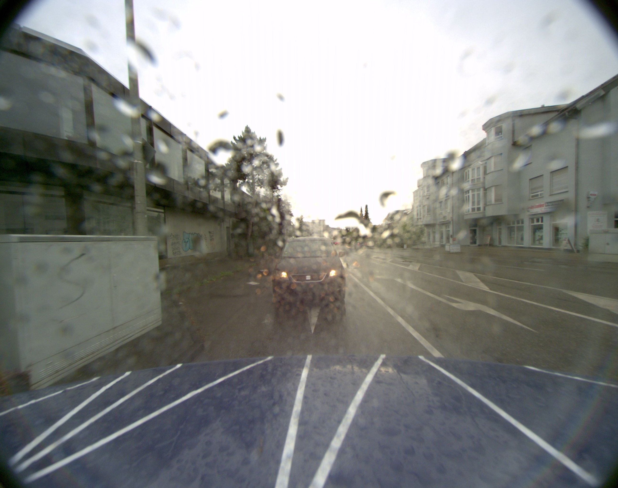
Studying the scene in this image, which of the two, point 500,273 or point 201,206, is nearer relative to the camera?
point 500,273

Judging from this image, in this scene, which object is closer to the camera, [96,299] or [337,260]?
[96,299]

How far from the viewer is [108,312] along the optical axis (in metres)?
2.83

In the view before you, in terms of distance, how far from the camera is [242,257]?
61.3ft

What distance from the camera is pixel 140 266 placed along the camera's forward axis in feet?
11.1

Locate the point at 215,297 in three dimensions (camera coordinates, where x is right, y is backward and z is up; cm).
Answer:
(-286, -658, -155)

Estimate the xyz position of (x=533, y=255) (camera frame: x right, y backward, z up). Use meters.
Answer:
(15.21, -14.75, -0.64)

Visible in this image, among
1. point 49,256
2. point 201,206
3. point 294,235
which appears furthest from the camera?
point 294,235

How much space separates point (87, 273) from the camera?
2590 mm

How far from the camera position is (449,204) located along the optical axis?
2702 cm

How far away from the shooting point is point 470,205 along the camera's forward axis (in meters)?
24.5

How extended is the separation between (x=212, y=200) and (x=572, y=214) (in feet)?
80.1

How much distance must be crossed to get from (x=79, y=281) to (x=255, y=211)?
20351mm

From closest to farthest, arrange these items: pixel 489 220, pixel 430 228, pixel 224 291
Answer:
pixel 224 291, pixel 489 220, pixel 430 228

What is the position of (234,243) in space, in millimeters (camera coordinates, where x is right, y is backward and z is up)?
(-7488, -21310, 243)

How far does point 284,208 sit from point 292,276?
27.4 meters

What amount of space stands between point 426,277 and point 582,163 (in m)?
15.3

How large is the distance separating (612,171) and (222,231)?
1066 inches

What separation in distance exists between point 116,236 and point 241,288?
6306 mm

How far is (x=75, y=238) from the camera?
7522 mm

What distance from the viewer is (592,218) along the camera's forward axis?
1397 centimetres

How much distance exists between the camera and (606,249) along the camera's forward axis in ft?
33.2

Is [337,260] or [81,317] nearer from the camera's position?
[81,317]
